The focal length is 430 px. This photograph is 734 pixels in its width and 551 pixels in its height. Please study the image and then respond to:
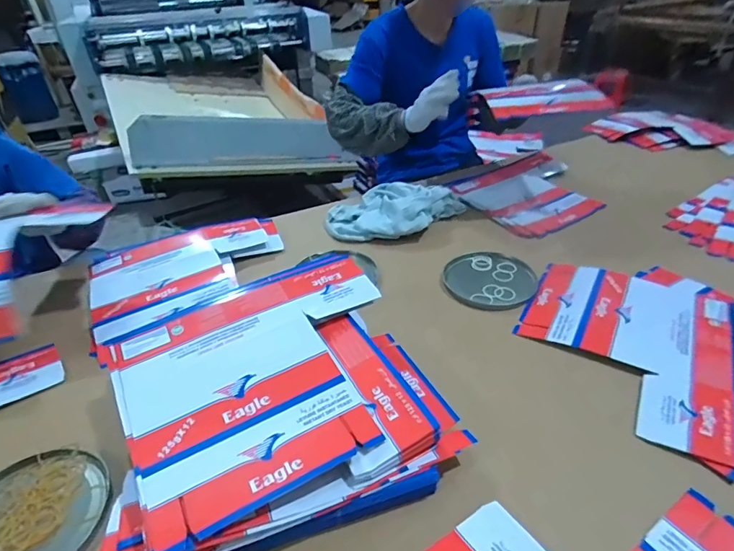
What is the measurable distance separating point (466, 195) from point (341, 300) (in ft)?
2.041

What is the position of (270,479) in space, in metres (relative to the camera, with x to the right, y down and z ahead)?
(-0.096, 0.203, 0.423)

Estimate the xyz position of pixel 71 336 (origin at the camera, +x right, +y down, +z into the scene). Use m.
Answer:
(-0.491, 0.102, 0.710)

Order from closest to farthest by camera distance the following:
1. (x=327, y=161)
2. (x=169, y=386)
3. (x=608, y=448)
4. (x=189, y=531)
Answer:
(x=189, y=531) < (x=169, y=386) < (x=608, y=448) < (x=327, y=161)

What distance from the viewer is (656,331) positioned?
2.148 ft

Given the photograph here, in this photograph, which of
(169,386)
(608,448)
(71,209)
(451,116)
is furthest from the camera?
(451,116)

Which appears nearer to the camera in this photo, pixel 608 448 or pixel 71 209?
pixel 608 448

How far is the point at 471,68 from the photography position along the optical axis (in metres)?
1.233

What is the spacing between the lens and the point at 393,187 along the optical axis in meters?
0.995

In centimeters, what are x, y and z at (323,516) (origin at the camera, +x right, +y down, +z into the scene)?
(-4.4, 24.4, 43.1)

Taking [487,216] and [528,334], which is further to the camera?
[487,216]

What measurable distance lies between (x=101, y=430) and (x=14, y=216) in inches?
14.83

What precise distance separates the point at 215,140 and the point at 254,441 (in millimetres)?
1700

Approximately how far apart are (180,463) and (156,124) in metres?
1.681

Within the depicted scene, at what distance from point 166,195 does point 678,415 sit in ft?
8.537

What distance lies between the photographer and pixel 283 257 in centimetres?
91.0

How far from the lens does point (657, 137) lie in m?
1.303

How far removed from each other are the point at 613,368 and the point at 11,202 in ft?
3.216

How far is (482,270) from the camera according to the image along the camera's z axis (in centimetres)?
82.1

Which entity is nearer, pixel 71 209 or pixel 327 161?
pixel 71 209

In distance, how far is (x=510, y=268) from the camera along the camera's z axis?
819 millimetres

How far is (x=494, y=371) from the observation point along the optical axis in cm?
73.7

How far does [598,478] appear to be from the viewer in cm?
66.1
